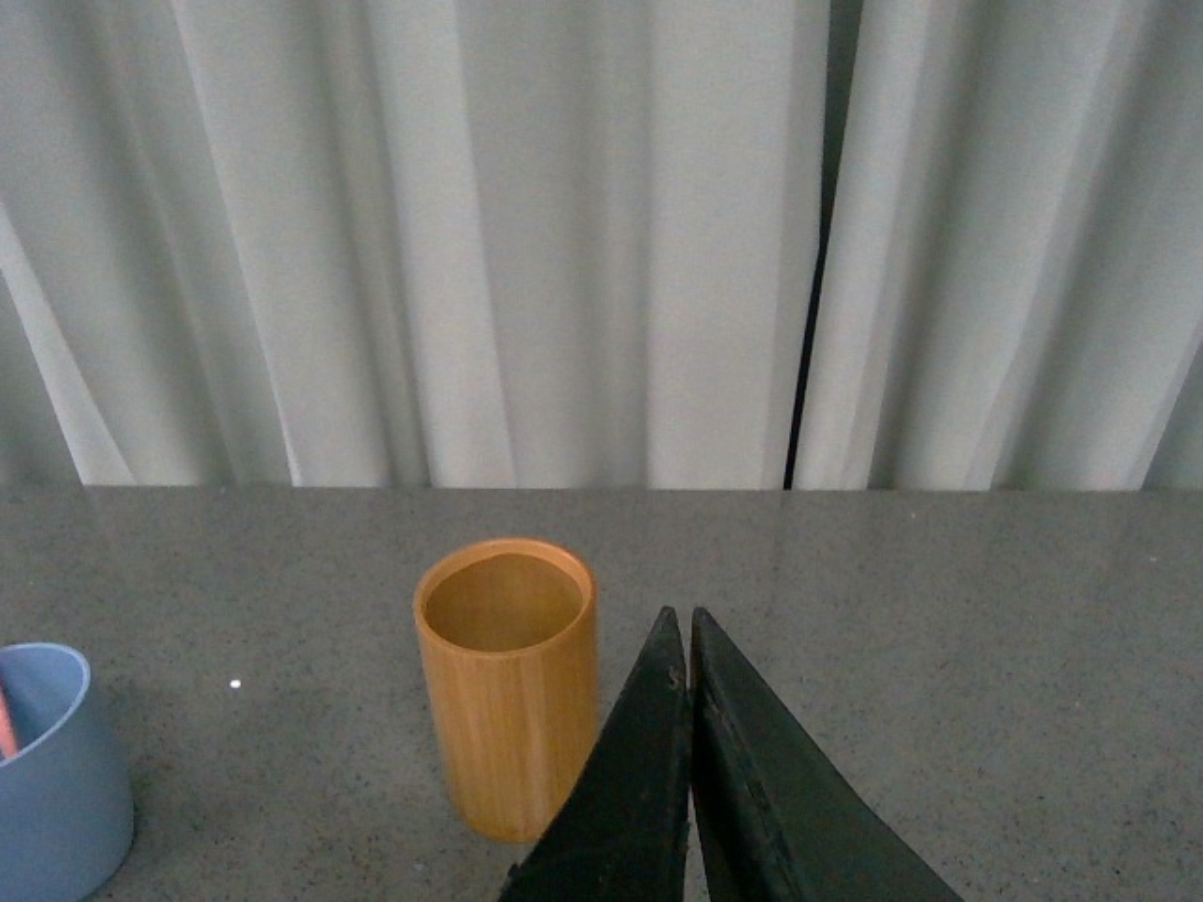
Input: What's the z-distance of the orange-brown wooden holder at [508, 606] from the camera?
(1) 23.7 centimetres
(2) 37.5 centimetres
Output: (2)
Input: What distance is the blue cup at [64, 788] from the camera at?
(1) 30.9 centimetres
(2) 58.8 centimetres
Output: (1)
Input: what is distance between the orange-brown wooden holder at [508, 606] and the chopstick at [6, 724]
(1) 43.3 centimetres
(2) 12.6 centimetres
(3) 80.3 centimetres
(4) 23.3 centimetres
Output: (4)
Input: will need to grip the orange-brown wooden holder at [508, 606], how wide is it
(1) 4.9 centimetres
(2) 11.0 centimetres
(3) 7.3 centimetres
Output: (3)
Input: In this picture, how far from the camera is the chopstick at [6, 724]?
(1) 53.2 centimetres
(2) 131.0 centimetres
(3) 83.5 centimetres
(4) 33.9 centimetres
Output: (4)
